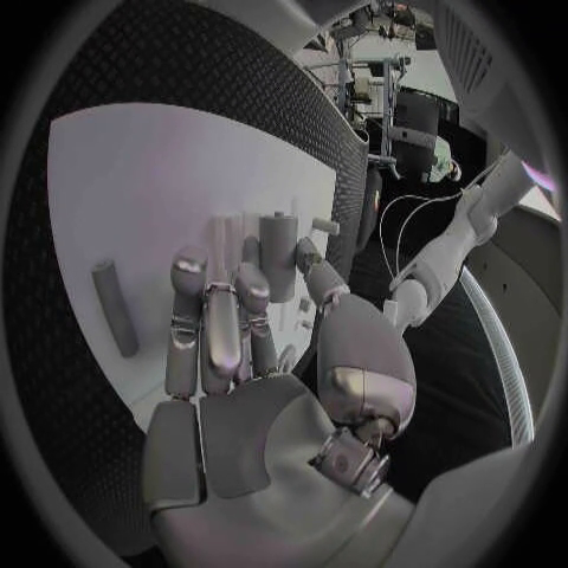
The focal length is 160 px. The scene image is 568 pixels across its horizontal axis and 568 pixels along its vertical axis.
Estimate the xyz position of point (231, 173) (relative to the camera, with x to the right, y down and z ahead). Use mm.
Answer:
(-39, -72, 114)

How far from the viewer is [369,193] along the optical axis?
1323 mm

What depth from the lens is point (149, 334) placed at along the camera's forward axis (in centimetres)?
9.2

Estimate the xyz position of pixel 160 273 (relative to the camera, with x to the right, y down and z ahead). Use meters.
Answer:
(-0.082, -0.005, 0.091)

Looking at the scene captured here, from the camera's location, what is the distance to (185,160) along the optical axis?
83 millimetres

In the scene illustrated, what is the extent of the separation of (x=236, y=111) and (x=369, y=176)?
5.281 feet

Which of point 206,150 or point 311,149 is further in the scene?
point 311,149

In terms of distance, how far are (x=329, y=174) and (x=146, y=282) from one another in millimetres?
301

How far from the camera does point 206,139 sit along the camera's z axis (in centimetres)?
8.9

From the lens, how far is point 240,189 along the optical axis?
0.126 m

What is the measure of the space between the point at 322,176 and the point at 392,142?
120.2cm

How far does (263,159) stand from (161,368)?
0.583 ft

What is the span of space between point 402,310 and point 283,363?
0.869ft

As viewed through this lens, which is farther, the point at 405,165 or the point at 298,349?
the point at 405,165

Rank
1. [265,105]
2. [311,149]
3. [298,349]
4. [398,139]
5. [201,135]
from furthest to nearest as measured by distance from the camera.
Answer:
[398,139] → [298,349] → [311,149] → [265,105] → [201,135]

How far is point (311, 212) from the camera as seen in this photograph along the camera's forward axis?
238 millimetres

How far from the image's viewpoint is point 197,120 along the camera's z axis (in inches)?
3.09

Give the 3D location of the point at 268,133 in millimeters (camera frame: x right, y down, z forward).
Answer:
(-12, -121, 133)

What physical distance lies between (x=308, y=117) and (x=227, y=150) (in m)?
0.145

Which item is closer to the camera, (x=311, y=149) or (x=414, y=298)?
(x=311, y=149)

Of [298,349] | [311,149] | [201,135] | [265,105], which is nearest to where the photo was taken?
[201,135]

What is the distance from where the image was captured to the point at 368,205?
1344mm

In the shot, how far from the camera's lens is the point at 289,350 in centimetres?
30.4
